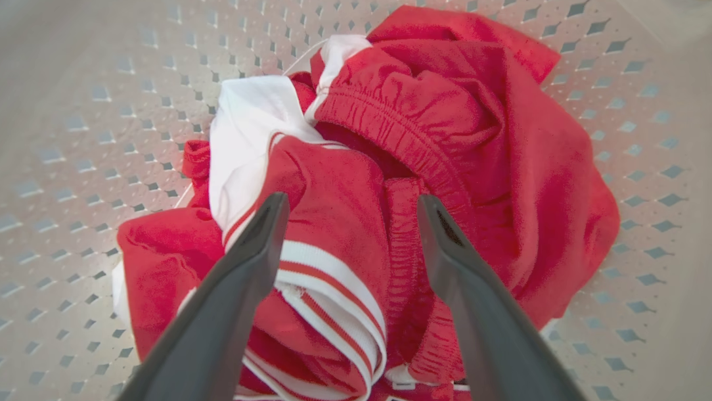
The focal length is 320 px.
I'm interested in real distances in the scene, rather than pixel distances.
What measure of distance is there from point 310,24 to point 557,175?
0.141 m

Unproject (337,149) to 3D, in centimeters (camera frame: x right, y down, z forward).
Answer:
(-0.9, -2.5, 15.7)

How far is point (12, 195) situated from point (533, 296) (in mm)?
192

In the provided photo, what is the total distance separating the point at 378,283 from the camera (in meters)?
0.141

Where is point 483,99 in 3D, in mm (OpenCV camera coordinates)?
(60, -47, 150)

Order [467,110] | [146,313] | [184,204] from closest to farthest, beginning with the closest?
1. [146,313]
2. [467,110]
3. [184,204]

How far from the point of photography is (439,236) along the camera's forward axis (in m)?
0.087

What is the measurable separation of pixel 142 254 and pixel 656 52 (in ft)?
0.774

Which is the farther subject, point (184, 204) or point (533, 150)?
point (184, 204)

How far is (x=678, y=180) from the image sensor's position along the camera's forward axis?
0.142 metres

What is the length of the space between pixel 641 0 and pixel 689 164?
0.242ft

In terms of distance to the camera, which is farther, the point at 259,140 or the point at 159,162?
the point at 259,140

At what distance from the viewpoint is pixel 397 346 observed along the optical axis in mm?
154

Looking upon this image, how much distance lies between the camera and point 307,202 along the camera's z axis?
0.137 metres

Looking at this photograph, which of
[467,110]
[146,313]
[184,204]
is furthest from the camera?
[184,204]

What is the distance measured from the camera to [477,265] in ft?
0.254

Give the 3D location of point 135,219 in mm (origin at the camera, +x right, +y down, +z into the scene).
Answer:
(-98, 9, 138)

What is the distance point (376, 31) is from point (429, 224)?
136 mm

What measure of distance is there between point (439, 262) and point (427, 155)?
3.08 inches

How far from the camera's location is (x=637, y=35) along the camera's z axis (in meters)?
0.133

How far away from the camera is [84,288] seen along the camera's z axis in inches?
4.93

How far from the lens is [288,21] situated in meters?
0.151
